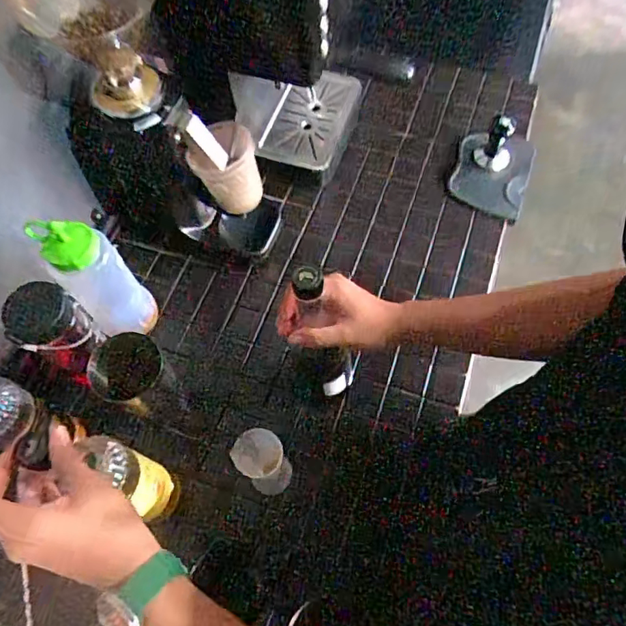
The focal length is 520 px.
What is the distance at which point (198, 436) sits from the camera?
0.680 meters

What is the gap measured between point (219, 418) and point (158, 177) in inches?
13.31

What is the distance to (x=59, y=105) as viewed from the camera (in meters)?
0.615

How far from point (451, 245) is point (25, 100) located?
62.9 cm

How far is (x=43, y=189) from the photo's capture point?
2.271 feet

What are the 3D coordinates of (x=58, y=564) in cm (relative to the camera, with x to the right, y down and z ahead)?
(-18.5, 18.3, 37.4)

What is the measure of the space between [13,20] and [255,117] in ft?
1.143

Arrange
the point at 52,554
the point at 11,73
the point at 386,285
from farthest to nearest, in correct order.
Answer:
the point at 386,285
the point at 11,73
the point at 52,554

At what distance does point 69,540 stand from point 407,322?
0.366 metres

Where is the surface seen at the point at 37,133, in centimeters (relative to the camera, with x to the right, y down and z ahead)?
(-34.2, -22.2, 63.8)

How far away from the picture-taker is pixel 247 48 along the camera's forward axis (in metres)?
0.696

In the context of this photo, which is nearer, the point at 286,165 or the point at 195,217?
the point at 195,217

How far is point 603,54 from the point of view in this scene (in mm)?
2277

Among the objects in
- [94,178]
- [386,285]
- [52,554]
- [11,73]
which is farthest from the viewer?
[386,285]

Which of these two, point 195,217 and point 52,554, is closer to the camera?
point 52,554

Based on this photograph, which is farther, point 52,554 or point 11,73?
point 11,73

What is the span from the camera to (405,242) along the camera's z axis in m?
0.842

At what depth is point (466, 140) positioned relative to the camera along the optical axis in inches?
35.68

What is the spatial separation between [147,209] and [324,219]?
297mm

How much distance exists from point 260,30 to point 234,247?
31.3 cm

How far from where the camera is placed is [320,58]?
70.1 centimetres

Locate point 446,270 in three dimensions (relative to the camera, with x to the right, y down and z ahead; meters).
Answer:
(0.223, -0.071, 0.856)

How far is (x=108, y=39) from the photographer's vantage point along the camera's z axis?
57.3cm
